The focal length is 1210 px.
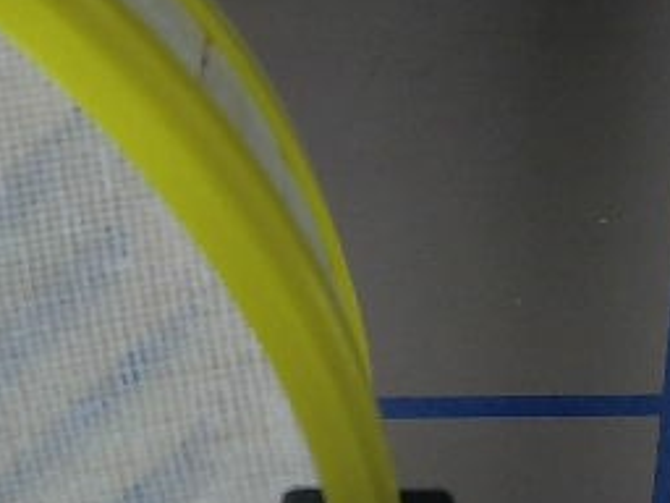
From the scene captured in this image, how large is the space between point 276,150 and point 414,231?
392 mm

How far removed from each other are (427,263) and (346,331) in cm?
39.8

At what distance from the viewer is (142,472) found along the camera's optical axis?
0.535 ft

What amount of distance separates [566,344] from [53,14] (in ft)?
1.50

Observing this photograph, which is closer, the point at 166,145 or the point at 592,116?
the point at 166,145

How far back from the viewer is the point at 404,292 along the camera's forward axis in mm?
521

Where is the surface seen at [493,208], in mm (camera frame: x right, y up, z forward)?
(66, 18, 513)

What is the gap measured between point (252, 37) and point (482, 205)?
0.394ft

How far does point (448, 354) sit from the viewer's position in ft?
1.75

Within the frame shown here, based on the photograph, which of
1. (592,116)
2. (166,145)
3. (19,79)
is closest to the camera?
(166,145)

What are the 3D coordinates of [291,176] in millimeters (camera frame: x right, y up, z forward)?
(-5, 8, 126)

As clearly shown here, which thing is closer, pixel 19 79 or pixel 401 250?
pixel 19 79

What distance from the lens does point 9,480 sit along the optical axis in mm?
164

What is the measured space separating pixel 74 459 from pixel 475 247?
36.8 centimetres

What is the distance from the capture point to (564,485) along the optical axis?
1.832ft

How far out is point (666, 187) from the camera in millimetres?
517

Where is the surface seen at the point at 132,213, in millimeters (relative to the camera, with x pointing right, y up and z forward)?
(-25, 5, 147)

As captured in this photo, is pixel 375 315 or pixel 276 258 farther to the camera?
pixel 375 315

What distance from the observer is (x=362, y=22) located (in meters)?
0.48

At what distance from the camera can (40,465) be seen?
163mm

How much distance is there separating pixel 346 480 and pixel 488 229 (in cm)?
39.7

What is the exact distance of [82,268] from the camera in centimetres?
15.0

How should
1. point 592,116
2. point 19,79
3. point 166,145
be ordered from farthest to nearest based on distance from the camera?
point 592,116
point 19,79
point 166,145
